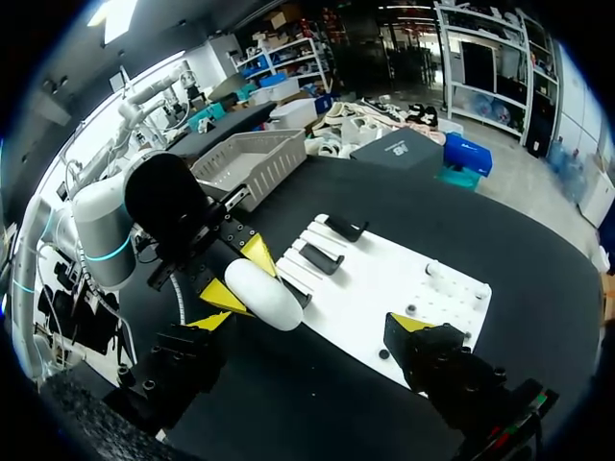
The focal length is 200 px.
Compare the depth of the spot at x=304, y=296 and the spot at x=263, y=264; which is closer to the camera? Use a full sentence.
Of the spot at x=304, y=296 and the spot at x=263, y=264, nearest the camera position is the spot at x=263, y=264.

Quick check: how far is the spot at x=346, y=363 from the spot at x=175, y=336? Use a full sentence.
A straight line from the spot at x=346, y=363 to the spot at x=175, y=336 would be 0.199 metres long.

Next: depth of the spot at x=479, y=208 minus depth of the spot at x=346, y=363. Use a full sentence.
Along the depth axis, the spot at x=479, y=208 lies beyond the spot at x=346, y=363 by 0.061 metres.

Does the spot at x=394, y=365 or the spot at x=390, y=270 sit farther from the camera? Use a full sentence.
For the spot at x=394, y=365 versus the spot at x=390, y=270, the deeper object is the spot at x=390, y=270.

